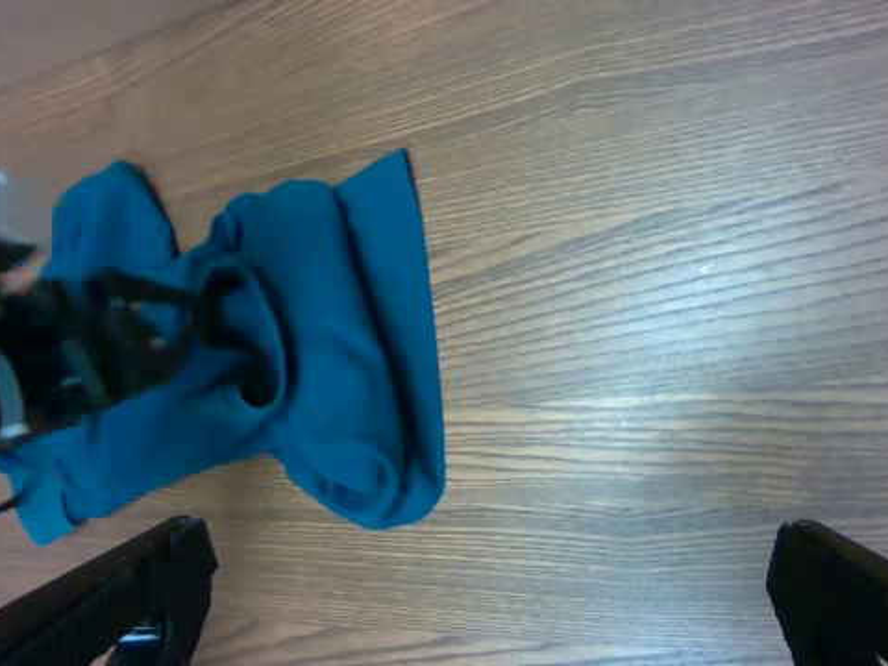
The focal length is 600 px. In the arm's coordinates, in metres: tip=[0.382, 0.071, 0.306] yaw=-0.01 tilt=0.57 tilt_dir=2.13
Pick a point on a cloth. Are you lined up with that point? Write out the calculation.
Cloth: at (320, 243)
Spot straight below the gripper: (650, 403)
Offset right in the picture ≈ -0.235 m
Offset up in the picture ≈ 0.114 m
Picture right, in the arm's axes = (cos(yaw), sin(yaw)) = (cos(-0.01), sin(-0.01)) = (1.000, -0.010)
Picture up, in the arm's axes = (-sin(yaw), cos(yaw)) = (0.010, 1.000)
Move = offset right × picture right + offset up × picture up = -0.235 × (1.000, -0.010) + 0.114 × (0.010, 1.000) = (-0.234, 0.116) m
Target = tip + move = (0.382, 0.071) + (-0.234, 0.116) = (0.148, 0.187) m
Distance to move = √((-0.234)² + 0.116²) = 0.261 m
Lined up (within 0.02 m)? 0.261 ≥ 0.02, so no
